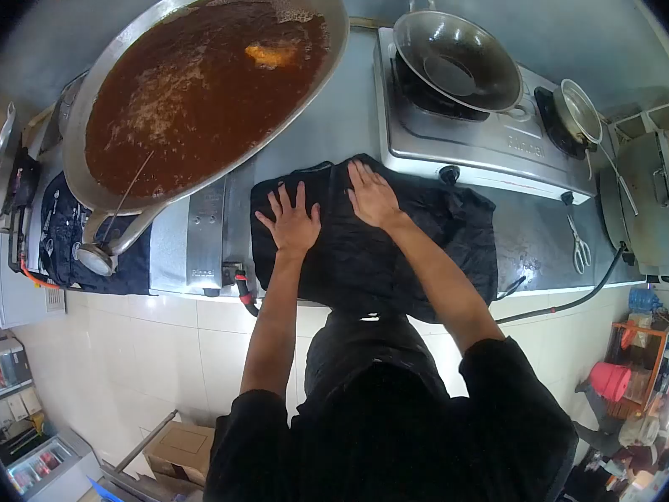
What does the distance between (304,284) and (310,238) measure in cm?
10.9

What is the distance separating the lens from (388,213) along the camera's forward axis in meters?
0.46

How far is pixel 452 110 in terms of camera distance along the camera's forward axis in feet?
1.43

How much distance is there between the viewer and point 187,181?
28.4 cm

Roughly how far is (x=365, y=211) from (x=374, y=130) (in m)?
0.22

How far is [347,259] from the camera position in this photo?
536 millimetres

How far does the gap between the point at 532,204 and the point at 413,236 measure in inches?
18.08

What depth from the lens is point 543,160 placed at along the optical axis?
17.85 inches

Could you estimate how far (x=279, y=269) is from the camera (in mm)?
455

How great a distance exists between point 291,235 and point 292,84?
0.908 feet

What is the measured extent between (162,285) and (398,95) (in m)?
0.68

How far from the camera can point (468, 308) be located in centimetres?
32.9

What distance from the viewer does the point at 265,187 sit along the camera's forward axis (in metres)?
0.55

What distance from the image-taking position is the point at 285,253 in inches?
18.51

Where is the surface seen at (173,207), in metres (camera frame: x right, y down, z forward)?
(-0.396, -0.108, 0.543)

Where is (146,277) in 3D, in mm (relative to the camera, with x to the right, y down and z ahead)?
(-482, 66, 530)

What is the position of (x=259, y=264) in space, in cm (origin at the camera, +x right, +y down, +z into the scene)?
(-15.7, 2.7, 52.7)

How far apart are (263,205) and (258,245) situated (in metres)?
0.09
